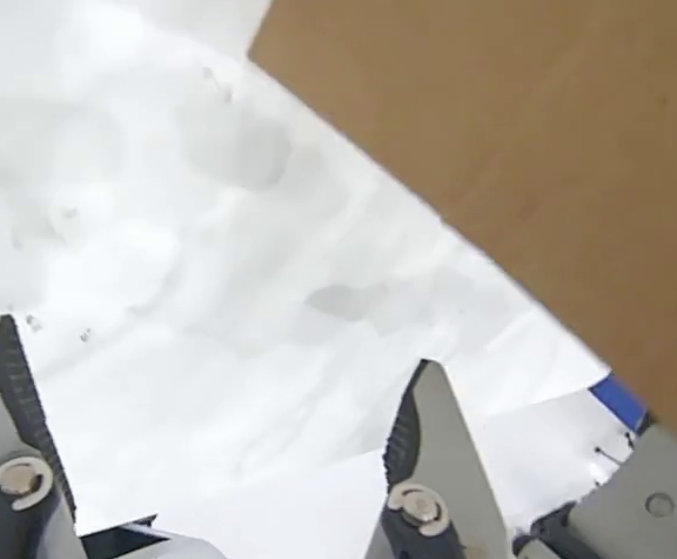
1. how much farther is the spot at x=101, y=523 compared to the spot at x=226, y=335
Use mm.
37 millimetres.
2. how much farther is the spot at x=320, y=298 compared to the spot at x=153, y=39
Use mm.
114 millimetres.
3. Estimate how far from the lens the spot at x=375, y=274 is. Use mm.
Looks like 267 millimetres.
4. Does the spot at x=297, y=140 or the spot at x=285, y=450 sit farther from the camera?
My answer is the spot at x=285, y=450.
